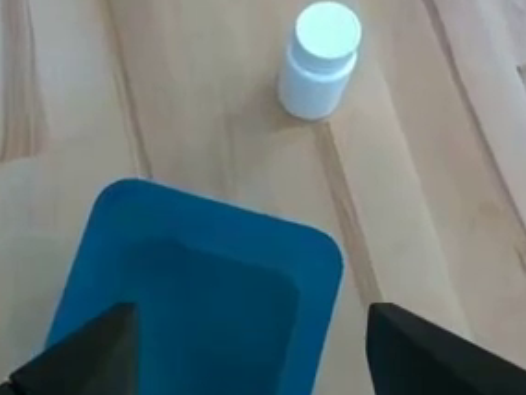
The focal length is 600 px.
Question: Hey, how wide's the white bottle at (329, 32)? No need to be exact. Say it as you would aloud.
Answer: thirty-nine millimetres

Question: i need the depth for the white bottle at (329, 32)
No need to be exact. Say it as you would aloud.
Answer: three hundred twenty-three millimetres

